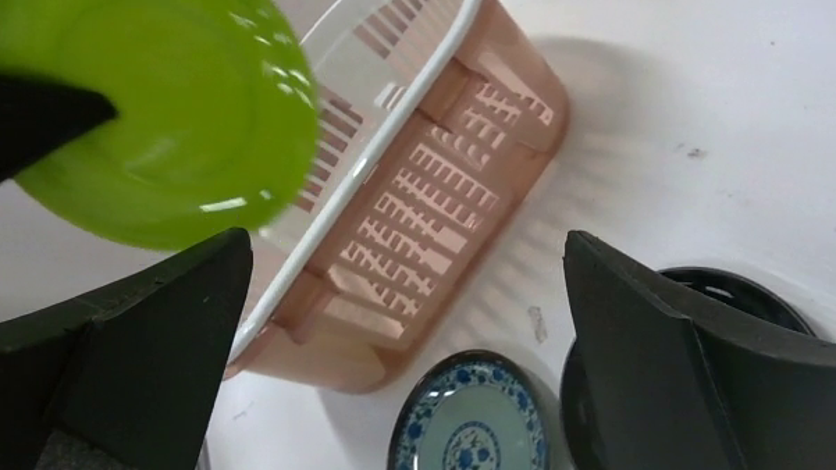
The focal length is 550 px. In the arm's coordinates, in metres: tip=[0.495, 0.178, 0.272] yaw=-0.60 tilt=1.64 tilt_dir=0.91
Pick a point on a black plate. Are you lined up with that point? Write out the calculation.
Black plate: pixel (730, 289)
Going straight down, the gripper lands at: (735, 466)
Offset right in the image ≈ 0.036 m
Offset up in the image ≈ 0.079 m
Image right, in the arm's axes = (cos(yaw), sin(yaw)) = (cos(-0.60), sin(-0.60)) = (0.825, -0.565)
Image up, in the arm's axes = (-sin(yaw), cos(yaw)) = (0.565, 0.825)
Move = offset right × image right + offset up × image up = 0.036 × (0.825, -0.565) + 0.079 × (0.565, 0.825) = (0.074, 0.045) m
New position = tip + move = (0.495, 0.178) + (0.074, 0.045) = (0.569, 0.223) m
Length of the move = √(0.074² + 0.045²) = 0.087 m
Lined up (within 0.02 m)? 0.087 ≥ 0.02, so no
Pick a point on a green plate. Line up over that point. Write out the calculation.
Green plate: pixel (116, 4)
Going straight down, the gripper lands at: (735, 466)
Offset right in the image ≈ -0.082 m
Offset up in the image ≈ 0.109 m
Image right, in the arm's axes = (cos(yaw), sin(yaw)) = (cos(-0.60), sin(-0.60)) = (0.825, -0.565)
Image up, in the arm's axes = (-sin(yaw), cos(yaw)) = (0.565, 0.825)
Move = offset right × image right + offset up × image up = -0.082 × (0.825, -0.565) + 0.109 × (0.565, 0.825) = (-0.006, 0.136) m
New position = tip + move = (0.495, 0.178) + (-0.006, 0.136) = (0.489, 0.314) m
Length of the move = √((-0.006)² + 0.136²) = 0.136 m
Lined up to begin with (within 0.02 m)? 0.136 ≥ 0.02, so no
